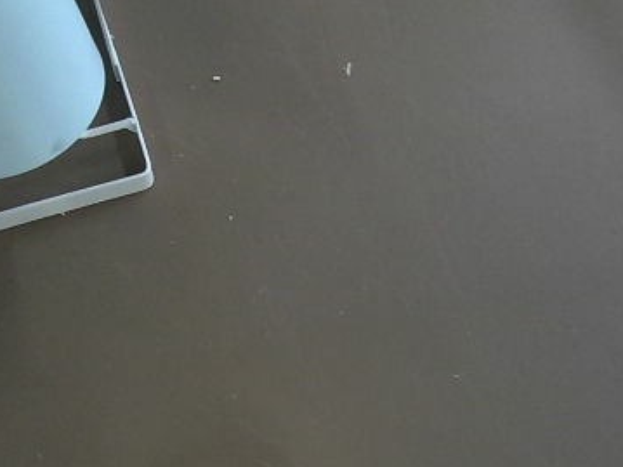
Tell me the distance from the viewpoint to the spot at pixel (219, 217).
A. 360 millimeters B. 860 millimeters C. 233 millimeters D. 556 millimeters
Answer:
A. 360 millimeters
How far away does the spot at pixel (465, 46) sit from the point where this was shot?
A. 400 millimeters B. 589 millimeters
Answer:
A. 400 millimeters
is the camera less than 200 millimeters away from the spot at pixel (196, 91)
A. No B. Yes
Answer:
A. No
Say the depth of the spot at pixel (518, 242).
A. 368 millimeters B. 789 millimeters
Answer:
A. 368 millimeters
